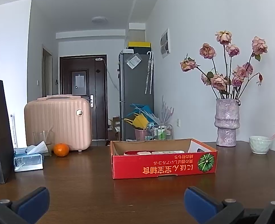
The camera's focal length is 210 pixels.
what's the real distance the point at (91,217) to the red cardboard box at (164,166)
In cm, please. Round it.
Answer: 28 cm
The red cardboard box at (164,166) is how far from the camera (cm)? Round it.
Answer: That's 59 cm.
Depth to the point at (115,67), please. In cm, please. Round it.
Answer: Around 516 cm.
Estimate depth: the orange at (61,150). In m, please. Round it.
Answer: The depth is 0.80 m.
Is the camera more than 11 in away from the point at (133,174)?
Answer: Yes.
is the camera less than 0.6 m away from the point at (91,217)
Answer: Yes.
